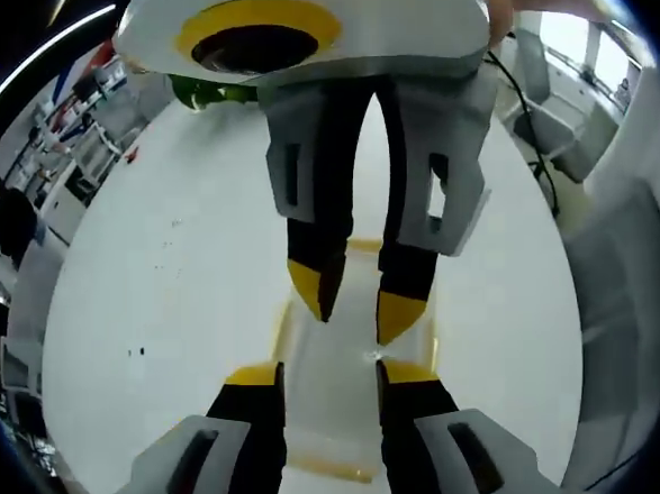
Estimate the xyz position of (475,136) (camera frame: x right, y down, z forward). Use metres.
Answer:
(0.043, -0.033, 0.056)

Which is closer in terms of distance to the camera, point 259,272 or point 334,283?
point 334,283

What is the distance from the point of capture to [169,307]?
259 millimetres

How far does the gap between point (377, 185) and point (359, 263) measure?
0.117 metres

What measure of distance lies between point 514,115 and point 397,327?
1.197m

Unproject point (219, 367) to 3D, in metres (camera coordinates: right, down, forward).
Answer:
(-0.119, 0.130, 0.214)

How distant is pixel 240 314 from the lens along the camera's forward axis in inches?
9.59

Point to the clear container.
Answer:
(347, 351)

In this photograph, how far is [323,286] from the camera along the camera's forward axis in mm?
128

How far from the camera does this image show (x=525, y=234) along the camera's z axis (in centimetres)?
24.2

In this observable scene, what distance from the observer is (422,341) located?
206mm

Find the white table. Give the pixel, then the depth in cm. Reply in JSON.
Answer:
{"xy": [168, 318], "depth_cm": 25.1}

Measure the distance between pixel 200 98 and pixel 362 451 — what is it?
69.1cm

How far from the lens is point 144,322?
0.251 metres

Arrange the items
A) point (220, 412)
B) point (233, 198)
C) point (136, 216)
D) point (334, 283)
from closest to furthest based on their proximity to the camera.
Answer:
point (220, 412) < point (334, 283) < point (233, 198) < point (136, 216)

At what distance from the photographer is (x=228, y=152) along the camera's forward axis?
408 millimetres

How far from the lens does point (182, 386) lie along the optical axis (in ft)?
0.669

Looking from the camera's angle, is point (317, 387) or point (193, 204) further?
point (193, 204)
